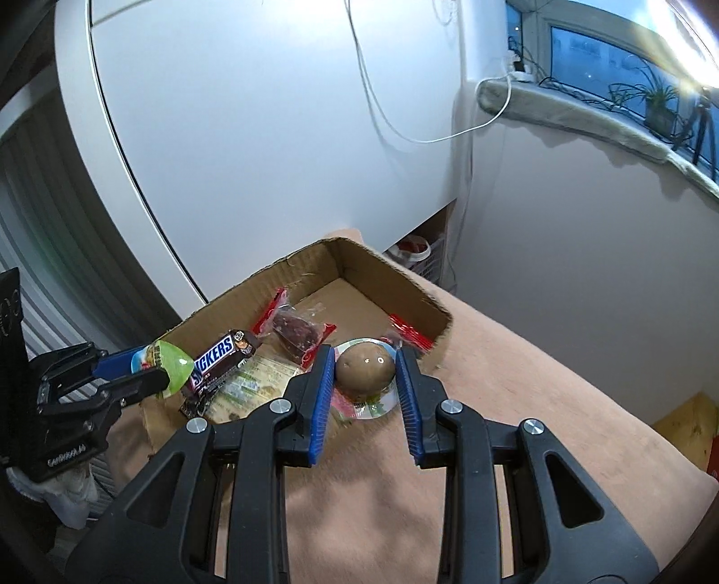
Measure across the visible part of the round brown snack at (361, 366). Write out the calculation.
Physical span ≈ 2.4 cm
Edge pixels: (351, 346), (375, 394)
Span in pixels = sqrt((375 - 351)^2 + (394 - 346)^2) = 54 px
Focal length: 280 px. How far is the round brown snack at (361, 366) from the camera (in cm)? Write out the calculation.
Distance = focal length * physical span / span in pixels = 280 * 2.4 / 54 = 12.4 cm
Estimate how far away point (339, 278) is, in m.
0.329
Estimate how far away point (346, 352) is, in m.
0.120
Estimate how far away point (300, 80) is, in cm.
26.5
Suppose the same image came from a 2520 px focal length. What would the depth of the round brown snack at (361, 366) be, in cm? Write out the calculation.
Distance = focal length * physical span / span in pixels = 2520 * 2.4 / 54 = 112.0 cm
